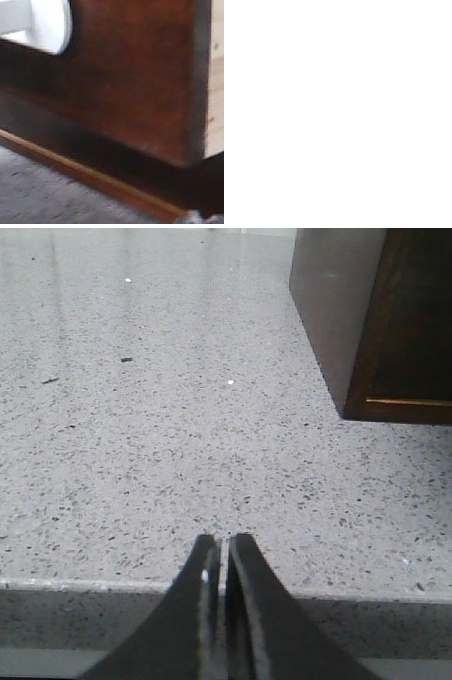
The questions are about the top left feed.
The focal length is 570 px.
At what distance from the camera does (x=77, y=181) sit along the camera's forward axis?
443 mm

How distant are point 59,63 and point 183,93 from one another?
2.48 inches

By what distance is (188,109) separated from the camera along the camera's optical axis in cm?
18.2

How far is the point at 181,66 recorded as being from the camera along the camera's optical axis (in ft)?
0.586

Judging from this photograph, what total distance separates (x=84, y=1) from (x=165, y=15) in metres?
0.039

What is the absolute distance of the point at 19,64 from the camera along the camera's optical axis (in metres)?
0.247

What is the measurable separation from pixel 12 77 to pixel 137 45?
8.0 centimetres

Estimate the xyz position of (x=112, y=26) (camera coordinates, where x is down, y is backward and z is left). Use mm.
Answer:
(-30, -198, 0)

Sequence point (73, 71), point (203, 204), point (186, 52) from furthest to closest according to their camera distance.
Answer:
point (203, 204), point (73, 71), point (186, 52)

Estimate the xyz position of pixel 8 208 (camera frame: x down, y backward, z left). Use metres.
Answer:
(0.066, -0.409, 0.069)

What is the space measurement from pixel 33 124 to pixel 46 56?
24.4cm

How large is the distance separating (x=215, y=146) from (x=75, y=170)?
0.251 m

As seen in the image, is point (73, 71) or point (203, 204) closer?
point (73, 71)

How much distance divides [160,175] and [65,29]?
0.591 feet

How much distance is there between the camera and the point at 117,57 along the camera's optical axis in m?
0.200

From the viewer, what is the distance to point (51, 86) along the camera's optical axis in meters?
0.233

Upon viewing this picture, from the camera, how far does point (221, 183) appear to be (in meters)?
0.333

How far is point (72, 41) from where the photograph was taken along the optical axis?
0.217 metres

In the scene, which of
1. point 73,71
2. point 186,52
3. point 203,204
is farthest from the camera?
point 203,204

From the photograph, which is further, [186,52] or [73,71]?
[73,71]

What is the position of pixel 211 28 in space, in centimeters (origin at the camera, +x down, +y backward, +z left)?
(-2.7, -17.9, -3.1)

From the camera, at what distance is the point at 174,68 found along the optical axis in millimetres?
181
